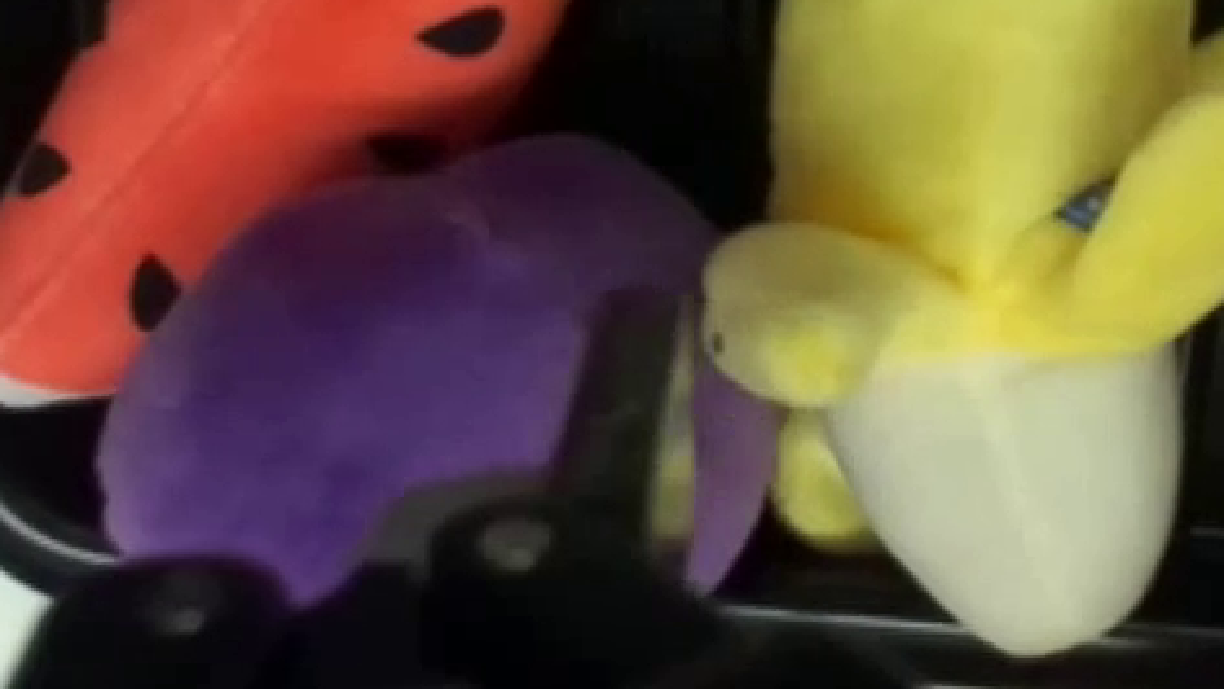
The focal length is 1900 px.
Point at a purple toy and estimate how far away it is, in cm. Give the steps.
Position in the image: (353, 371)
Opposite edges: (106, 519), (666, 184)
Span in pixels = sqrt((666 - 106)**2 + (519 - 184)**2) = 653 px
Physical span ~ 7.9 cm
Depth = focal length * physical span / span in pixels = 1900 * 7.9 / 653 = 23.0 cm
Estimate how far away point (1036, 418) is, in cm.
24.1
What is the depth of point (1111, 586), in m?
0.253
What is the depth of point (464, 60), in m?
0.242
